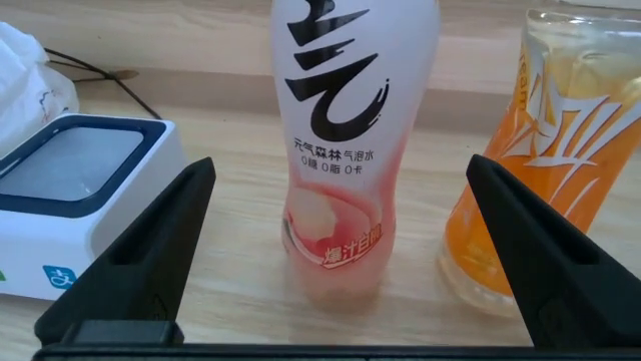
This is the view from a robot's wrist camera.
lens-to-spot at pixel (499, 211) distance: 10.2 centimeters.
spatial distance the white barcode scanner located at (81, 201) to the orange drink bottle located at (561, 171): 23.7 centimeters.
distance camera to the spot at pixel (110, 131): 22.5 centimeters.
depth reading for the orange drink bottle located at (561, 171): 13.9 centimeters.
